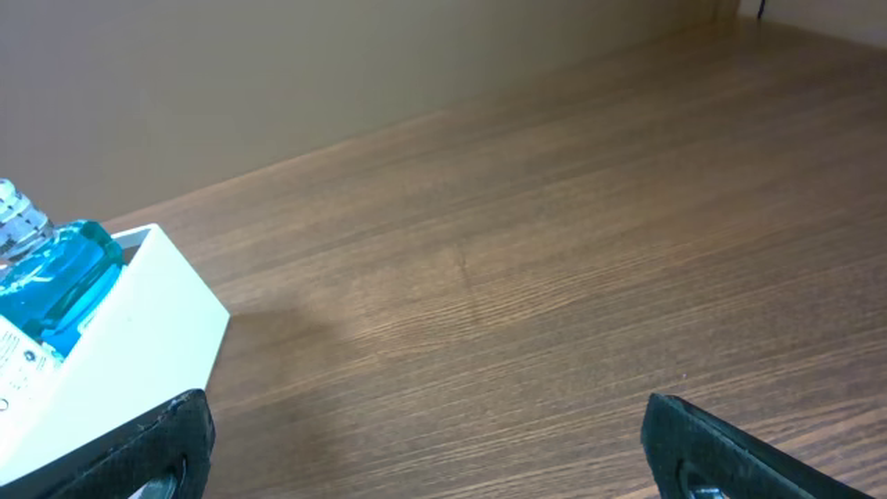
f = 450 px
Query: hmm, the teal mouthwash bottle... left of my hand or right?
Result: left
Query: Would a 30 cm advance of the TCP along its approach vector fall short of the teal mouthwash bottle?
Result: no
